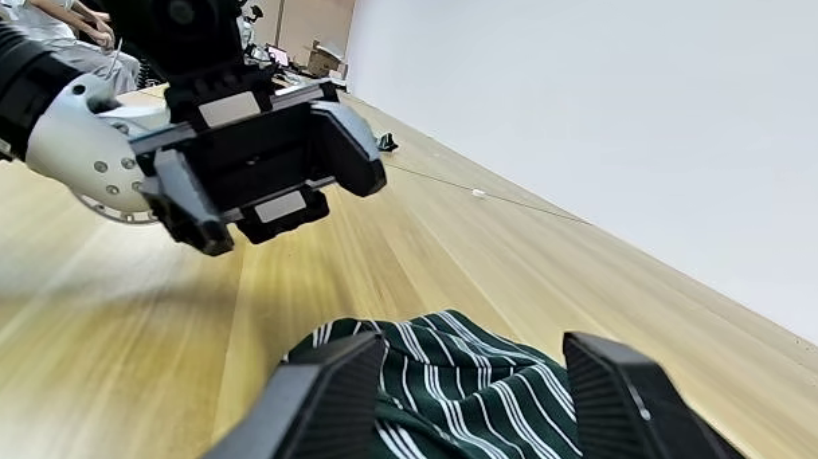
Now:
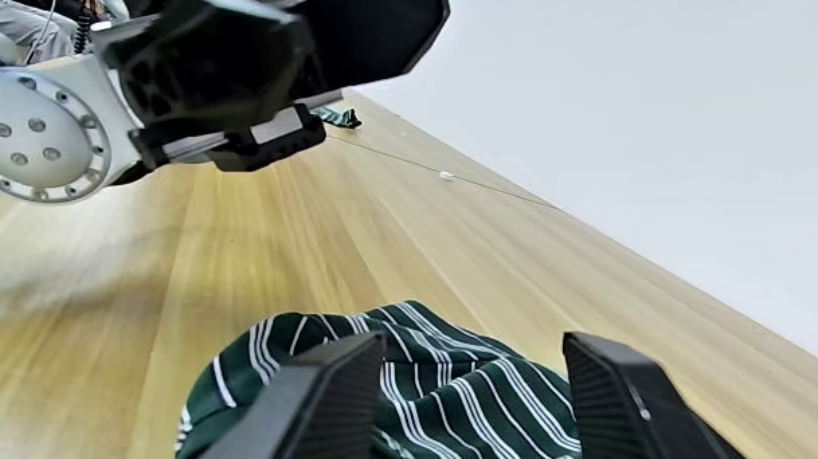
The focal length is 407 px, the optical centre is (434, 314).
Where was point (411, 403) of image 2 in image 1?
[456, 402]
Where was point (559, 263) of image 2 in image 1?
[595, 277]
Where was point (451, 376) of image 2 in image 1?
[491, 379]
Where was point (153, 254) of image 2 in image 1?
[223, 266]
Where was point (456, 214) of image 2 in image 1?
[491, 229]
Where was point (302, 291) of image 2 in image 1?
[352, 300]
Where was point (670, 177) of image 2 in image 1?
[709, 191]
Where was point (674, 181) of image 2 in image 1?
[713, 195]
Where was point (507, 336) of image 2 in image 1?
[541, 344]
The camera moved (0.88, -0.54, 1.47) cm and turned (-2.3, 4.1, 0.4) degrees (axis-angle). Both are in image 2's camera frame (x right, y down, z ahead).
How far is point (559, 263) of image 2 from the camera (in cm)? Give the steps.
Same point in image 1: (595, 277)
Lens distortion: small
Without the rotation = (595, 277) rotated by (2.3, -4.1, -0.4) degrees = (563, 261)
Disparity in x = 563 - 559 = 4 px, too small to triangulate
Depth ~ 57.5 cm
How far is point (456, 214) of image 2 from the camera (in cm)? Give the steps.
Same point in image 1: (491, 229)
Lens distortion: small
Without the rotation = (491, 229) rotated by (2.3, -4.1, -0.4) degrees = (461, 212)
Disparity in x = 461 - 456 = 5 px, too small to triangulate
Depth ~ 61.1 cm
